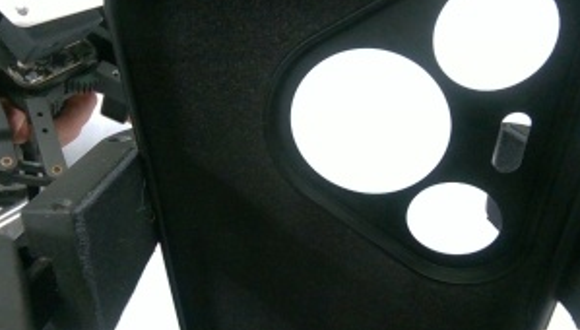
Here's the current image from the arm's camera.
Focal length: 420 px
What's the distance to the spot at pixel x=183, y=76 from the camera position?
0.071 metres.
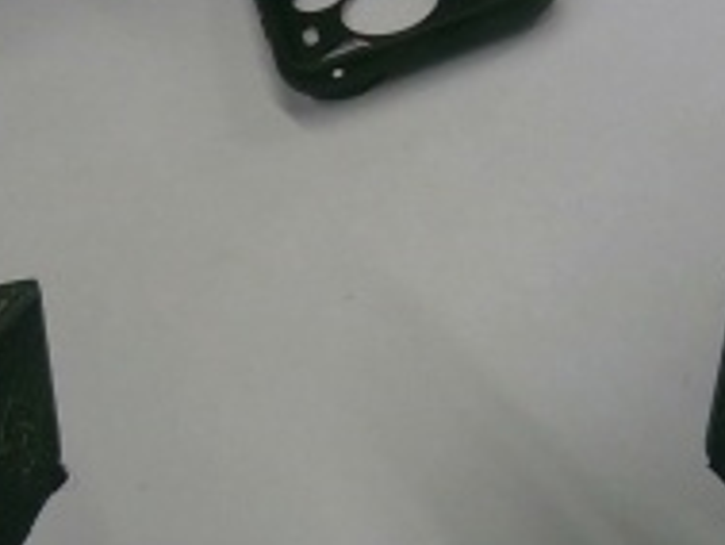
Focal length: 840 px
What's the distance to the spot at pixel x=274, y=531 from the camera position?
0.159 metres.
